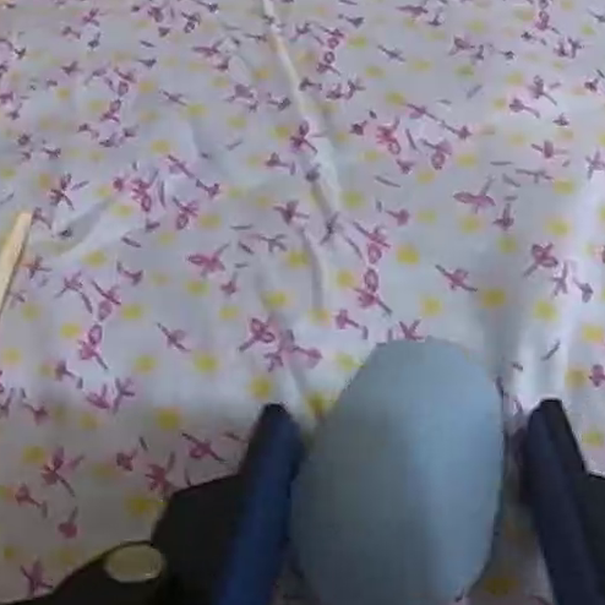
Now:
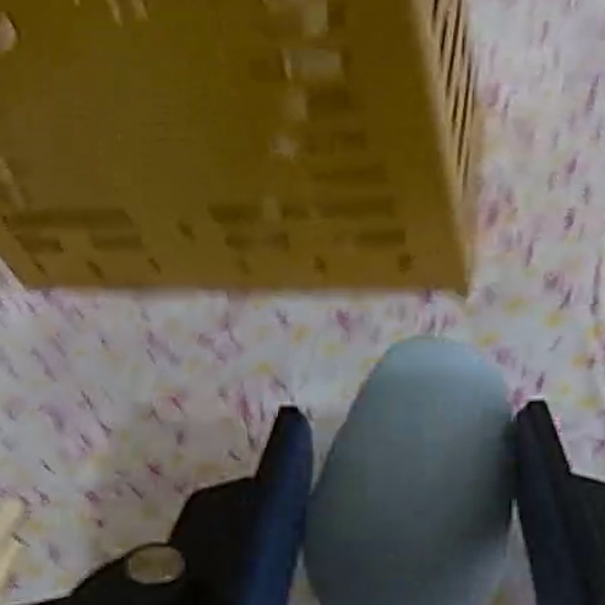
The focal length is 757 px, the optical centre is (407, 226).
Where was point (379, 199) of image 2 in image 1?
out of view
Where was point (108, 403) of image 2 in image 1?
out of view
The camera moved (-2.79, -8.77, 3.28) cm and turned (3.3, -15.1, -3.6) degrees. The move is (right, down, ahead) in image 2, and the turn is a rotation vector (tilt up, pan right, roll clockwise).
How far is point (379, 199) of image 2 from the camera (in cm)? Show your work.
In image 1: out of view, so can't triangulate
Depth by eye ≈ 18.5 cm
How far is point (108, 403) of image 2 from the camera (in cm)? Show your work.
In image 1: out of view, so can't triangulate
Depth by eye ≈ 19.2 cm
